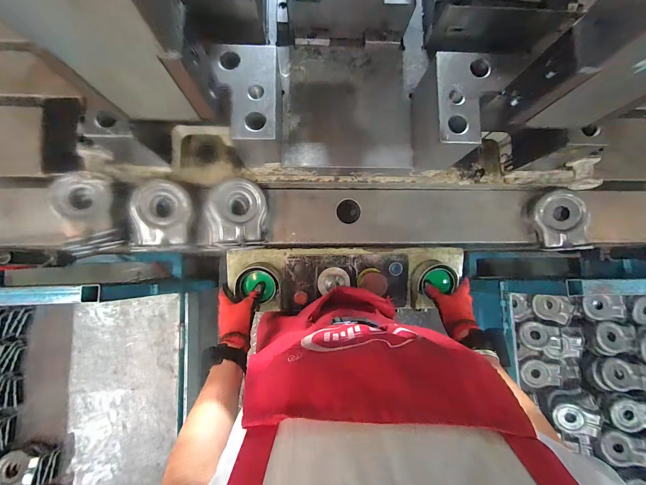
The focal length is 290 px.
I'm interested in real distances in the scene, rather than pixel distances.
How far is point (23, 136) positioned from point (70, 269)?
1.17 meters

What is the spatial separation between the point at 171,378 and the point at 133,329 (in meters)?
0.20

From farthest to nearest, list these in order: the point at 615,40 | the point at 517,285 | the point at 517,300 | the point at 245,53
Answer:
1. the point at 517,300
2. the point at 517,285
3. the point at 245,53
4. the point at 615,40

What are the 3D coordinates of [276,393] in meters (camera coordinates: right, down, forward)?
(-0.039, 0.128, 0.249)

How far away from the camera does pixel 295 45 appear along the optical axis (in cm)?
49.2

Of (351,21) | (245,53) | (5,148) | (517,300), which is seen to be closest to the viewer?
(245,53)

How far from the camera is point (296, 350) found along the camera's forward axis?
299 millimetres

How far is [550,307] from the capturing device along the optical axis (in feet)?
3.10

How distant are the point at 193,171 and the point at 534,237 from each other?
712 millimetres

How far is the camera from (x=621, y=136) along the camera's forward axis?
0.62m

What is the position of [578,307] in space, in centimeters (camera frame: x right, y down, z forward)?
(81.2, 20.8, 93.2)

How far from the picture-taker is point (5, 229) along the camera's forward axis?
56.7cm

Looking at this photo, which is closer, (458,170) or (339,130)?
(339,130)

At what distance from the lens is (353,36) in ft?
1.59

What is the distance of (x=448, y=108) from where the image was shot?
0.40 metres

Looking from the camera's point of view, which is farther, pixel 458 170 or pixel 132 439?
pixel 132 439

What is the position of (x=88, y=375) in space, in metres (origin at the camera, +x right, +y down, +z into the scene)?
(-0.722, 0.408, 0.904)

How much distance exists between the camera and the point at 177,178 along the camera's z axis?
55.5cm

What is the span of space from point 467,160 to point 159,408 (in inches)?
43.03

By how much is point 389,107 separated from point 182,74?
0.34m

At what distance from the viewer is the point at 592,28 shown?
0.25m

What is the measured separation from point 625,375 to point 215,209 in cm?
121.6

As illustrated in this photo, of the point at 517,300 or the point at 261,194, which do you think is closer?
the point at 261,194
